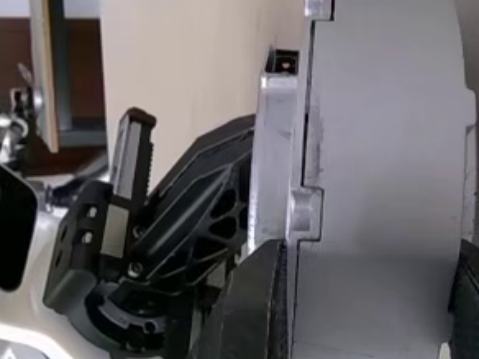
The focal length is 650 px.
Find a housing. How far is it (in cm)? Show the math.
Location: (383, 182)
Opposite edges: (290, 190), (473, 202)
Size in pixels = sqrt((473 - 290)^2 + (202 - 190)^2) = 183 px
Physical size: about 2.6 cm
Depth = focal length * physical size / size in pixels = 650 * 2.6 / 183 = 9.2 cm
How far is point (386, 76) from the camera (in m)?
0.095
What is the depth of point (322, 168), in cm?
9.1
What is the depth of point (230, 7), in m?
0.307
